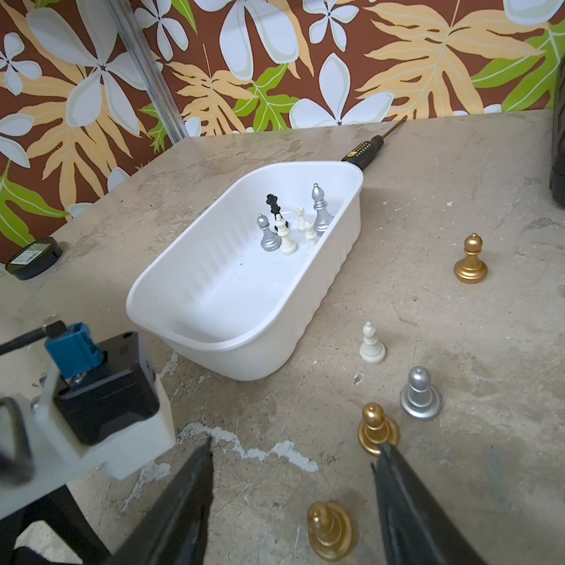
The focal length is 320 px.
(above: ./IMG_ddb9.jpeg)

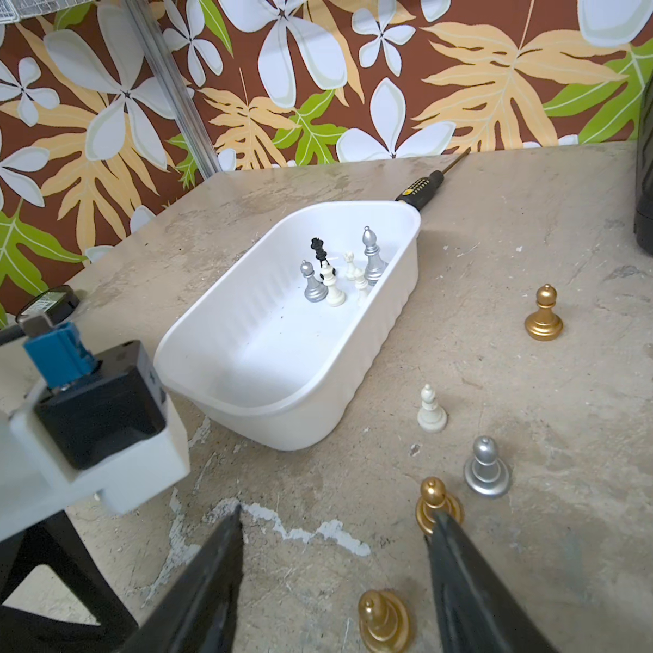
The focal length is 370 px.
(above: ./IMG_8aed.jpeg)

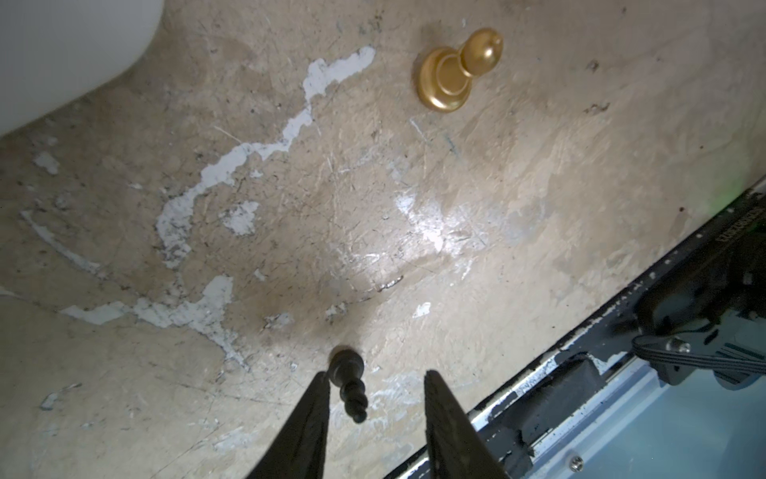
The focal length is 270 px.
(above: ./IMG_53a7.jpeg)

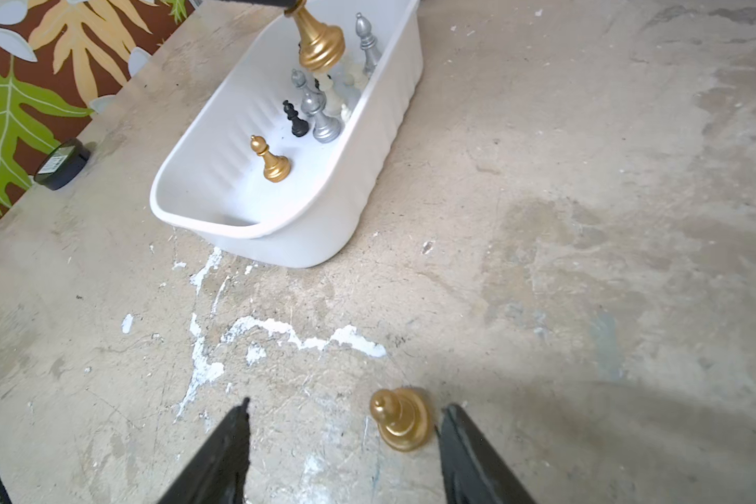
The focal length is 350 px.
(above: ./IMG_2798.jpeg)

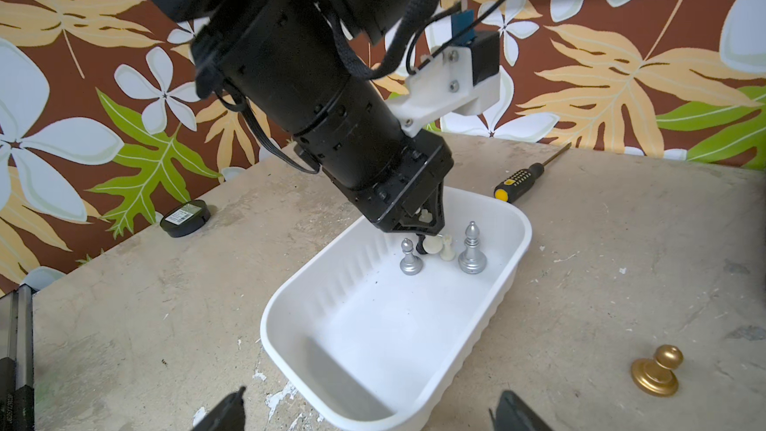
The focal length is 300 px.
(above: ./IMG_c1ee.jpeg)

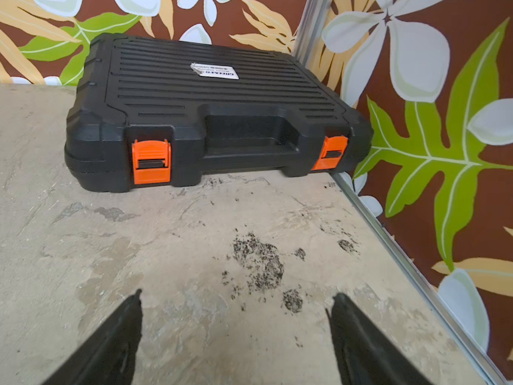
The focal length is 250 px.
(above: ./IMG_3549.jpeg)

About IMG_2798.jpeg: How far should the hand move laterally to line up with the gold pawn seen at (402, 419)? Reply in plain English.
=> 1.0 inches to the right, roughly.
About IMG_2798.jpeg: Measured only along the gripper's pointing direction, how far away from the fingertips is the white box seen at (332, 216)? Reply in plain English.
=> Approximately 5.2 inches.
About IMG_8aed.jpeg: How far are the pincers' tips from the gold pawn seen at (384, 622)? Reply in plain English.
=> I'd put it at 4.2 inches.
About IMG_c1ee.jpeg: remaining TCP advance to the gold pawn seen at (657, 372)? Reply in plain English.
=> 3.4 inches or so.
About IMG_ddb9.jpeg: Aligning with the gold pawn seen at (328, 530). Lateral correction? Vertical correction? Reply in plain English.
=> 0.7 inches to the right and 4.0 inches down, roughly.
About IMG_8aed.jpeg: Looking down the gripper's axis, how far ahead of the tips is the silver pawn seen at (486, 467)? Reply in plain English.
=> About 3.5 inches, forward only.
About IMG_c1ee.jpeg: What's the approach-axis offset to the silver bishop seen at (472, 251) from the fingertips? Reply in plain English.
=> 8.3 inches more.
